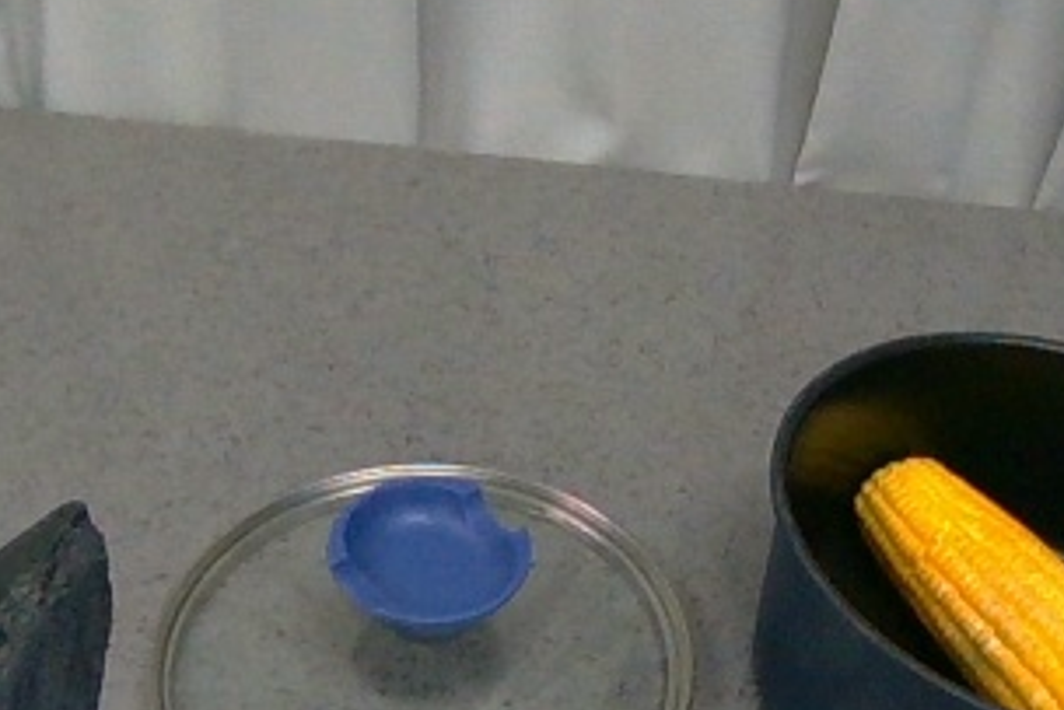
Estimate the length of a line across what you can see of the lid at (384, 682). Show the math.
Physical size ≈ 16.6 cm
Opposite edges: (155, 682), (691, 682)
Size in the image = 691 - 155 = 536 px
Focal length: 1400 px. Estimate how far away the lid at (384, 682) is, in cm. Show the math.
Depth = focal length * physical size / size in the image = 1400 * 16.6 / 536 = 43.4 cm
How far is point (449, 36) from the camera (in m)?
0.717
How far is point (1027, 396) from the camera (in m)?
0.471
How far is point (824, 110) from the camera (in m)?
0.699
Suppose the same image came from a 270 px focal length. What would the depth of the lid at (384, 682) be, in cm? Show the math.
Depth = focal length * physical size / size in the image = 270 * 16.6 / 536 = 8.4 cm
